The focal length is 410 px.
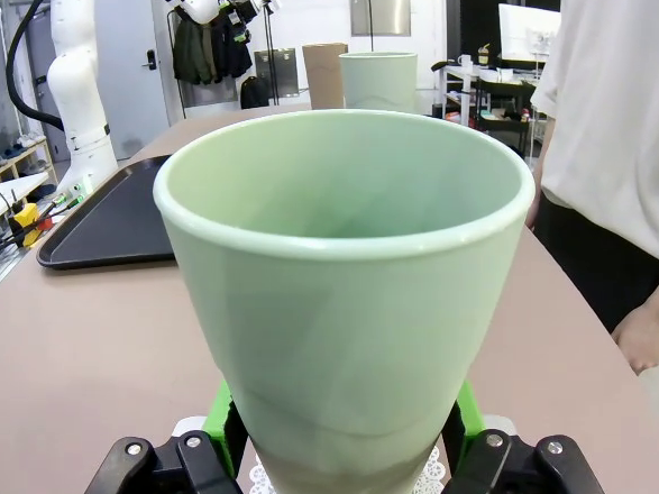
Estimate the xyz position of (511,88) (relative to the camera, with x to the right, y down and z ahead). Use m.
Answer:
(1.256, -1.122, 2.489)

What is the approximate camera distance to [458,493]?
71 millimetres

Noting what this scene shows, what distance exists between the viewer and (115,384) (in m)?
0.238

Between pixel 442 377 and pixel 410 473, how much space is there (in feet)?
0.160

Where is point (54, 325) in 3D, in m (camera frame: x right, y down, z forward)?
(-0.242, 0.065, 0.295)

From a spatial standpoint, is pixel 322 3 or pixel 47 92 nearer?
pixel 322 3

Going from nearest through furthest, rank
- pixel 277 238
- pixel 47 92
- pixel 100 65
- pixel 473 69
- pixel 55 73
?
1. pixel 277 238
2. pixel 55 73
3. pixel 473 69
4. pixel 100 65
5. pixel 47 92

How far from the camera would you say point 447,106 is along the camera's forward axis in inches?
131.39

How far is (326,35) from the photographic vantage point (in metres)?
3.735

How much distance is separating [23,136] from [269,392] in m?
3.926

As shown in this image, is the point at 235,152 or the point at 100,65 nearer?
the point at 235,152

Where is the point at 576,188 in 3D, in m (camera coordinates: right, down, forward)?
(0.334, -0.084, 0.477)

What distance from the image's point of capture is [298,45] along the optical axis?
378.3 cm

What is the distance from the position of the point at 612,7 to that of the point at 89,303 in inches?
26.71

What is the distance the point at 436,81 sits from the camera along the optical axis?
4.012 meters

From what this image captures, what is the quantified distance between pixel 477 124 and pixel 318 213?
2937mm

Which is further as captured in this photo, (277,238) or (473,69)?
(473,69)

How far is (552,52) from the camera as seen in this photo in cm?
58.0

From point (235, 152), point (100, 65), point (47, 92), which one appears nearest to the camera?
point (235, 152)

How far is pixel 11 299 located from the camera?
0.333 meters

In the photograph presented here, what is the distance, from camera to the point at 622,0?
1.111 feet

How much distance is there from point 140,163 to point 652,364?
849mm

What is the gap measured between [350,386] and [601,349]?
0.251m
